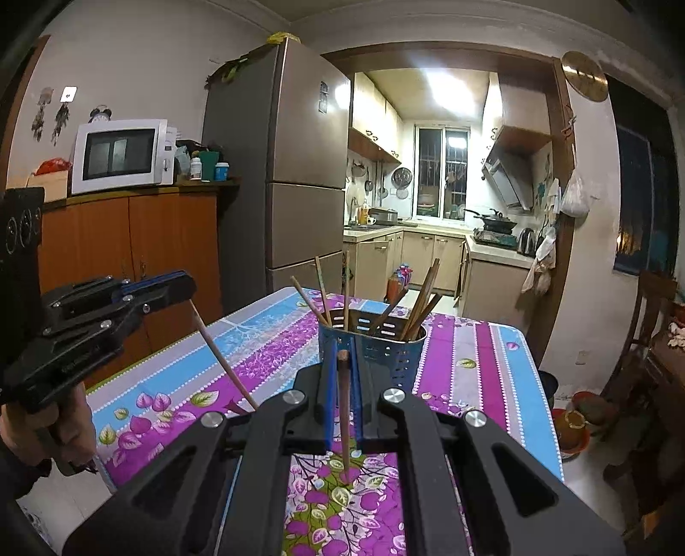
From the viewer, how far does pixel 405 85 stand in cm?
205.0

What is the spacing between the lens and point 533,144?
1370mm

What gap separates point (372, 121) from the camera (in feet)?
7.085

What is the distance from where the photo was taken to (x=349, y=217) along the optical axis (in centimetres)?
288.9

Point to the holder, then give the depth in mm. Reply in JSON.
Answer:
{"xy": [372, 341], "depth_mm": 323}

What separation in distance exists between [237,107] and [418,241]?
8.417 feet

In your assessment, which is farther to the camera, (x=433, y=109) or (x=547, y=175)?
(x=433, y=109)

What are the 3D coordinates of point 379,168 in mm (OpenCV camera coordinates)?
(506, -1603, 3421)

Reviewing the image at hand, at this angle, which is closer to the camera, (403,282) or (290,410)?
(290,410)

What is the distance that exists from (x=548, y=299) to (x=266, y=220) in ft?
5.140

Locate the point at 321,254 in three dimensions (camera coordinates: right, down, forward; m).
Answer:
(-0.111, -0.140, 1.297)

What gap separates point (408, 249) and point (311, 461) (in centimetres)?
306.8

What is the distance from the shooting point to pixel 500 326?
647 millimetres

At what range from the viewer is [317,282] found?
1.304m

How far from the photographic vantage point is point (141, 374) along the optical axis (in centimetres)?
37.8

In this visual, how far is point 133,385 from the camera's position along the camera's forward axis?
13.53 inches

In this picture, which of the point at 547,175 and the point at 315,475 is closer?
the point at 315,475

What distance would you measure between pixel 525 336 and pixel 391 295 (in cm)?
151.3
